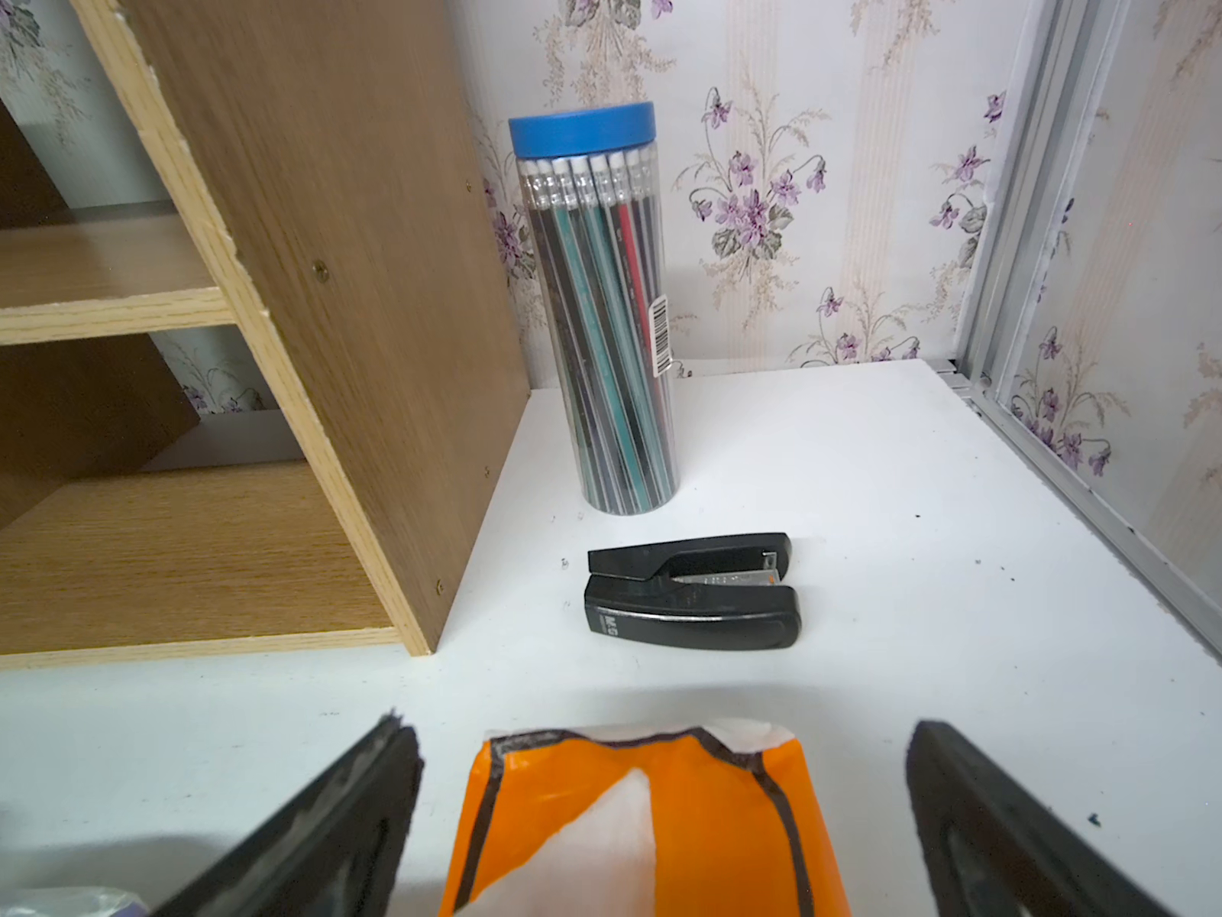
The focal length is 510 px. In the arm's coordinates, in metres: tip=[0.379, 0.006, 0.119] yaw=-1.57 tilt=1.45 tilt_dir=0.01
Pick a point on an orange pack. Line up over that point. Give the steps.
Orange pack: at (635, 823)
Where the gripper would land: (665, 848)
Gap right in the image ≈ -0.007 m
Gap up in the image ≈ 0.003 m
Image right, in the arm's axes = (cos(yaw), sin(yaw)) = (cos(-1.57), sin(-1.57)) = (0.001, -1.000)
Image up, in the arm's axes = (-sin(yaw), cos(yaw)) = (1.000, 0.001)
Move = gap right * image right + gap up * image up = -0.007 * (0.001, -1.000) + 0.003 * (1.000, 0.001) = (0.003, 0.007) m
New position = tip + move = (0.379, 0.006) + (0.003, 0.007) = (0.382, 0.013) m
Distance to move = sqrt(0.003^2 + 0.007^2) = 0.008 m
Lined up before moving (within 0.02 m)? 0.008 < 0.02, so yes
